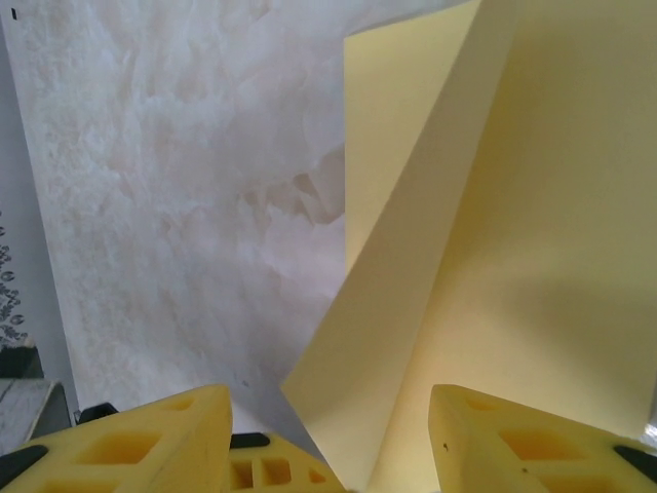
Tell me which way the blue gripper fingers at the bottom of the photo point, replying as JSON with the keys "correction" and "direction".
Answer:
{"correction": "The gripper fingers are yellow, not blue.", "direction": "inward, towards each other"}
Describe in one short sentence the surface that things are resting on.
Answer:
Things are resting on a pale, marble-patterned surface with faint beige markings.
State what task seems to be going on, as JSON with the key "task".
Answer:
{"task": "The gripper seems to be folding or unfolding a thin, flexible sheet."}
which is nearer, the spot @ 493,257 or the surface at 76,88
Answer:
the spot @ 493,257
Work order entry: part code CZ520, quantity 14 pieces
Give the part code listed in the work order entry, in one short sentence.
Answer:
The part code listed is CZ520.
